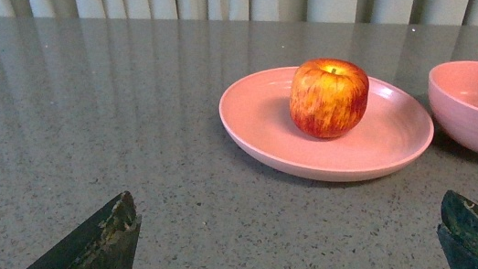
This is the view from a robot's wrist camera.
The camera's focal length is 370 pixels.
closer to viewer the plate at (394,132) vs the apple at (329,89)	apple
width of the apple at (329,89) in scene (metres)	0.064
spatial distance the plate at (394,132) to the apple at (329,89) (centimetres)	9.3
